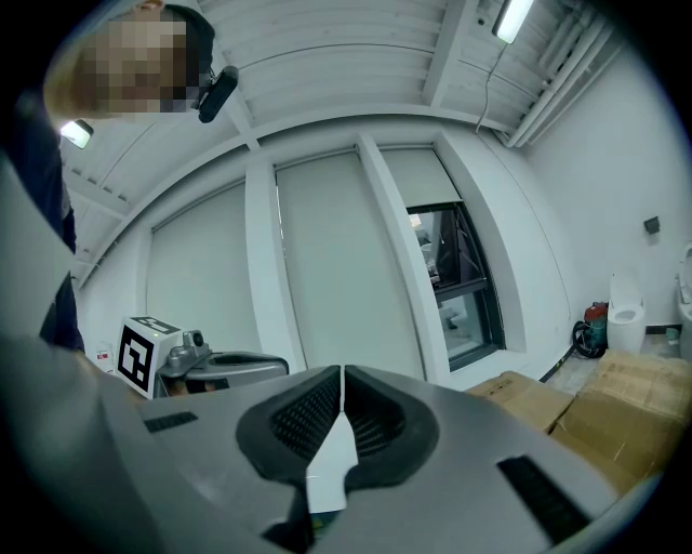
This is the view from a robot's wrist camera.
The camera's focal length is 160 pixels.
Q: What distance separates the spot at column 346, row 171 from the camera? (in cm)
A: 123.2 centimetres
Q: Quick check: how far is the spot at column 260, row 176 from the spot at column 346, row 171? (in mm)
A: 708 millimetres
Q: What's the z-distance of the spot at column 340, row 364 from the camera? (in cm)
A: 102.1 centimetres
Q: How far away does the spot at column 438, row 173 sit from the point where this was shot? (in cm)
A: 124.5 centimetres
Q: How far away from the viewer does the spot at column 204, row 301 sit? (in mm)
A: 1067 millimetres
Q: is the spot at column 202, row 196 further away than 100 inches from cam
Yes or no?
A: no
